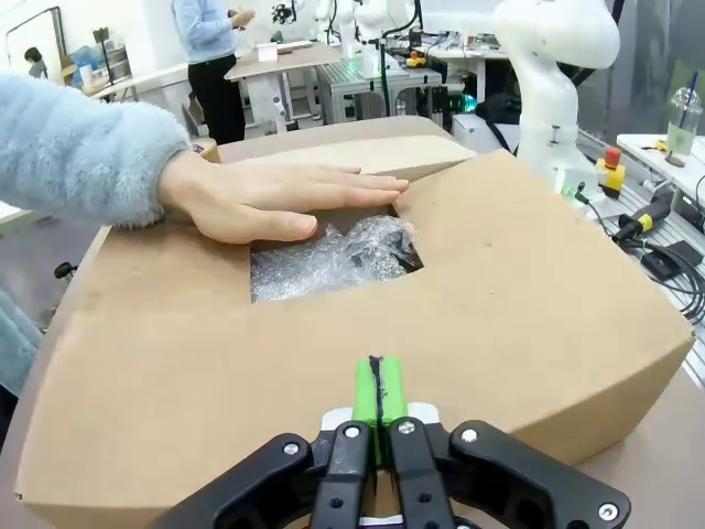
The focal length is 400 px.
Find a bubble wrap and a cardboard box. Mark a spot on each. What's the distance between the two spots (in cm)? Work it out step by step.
Bubble wrap: pixel (336, 261), depth ~ 24.2 cm
Cardboard box: pixel (530, 330), depth ~ 17.1 cm
Gap across the image ~ 9.8 cm
Depth gap = 24.2 - 17.1 = 7.1 cm
Total distance = sqrt(gap across the image**2 + depth gap**2) = sqrt(9.8**2 + 7.1**2) = 12.1 cm
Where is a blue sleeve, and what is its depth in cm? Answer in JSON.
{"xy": [86, 159], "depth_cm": 24.0}
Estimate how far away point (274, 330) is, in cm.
18.6
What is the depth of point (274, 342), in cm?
18.0
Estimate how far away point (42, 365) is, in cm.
31.3
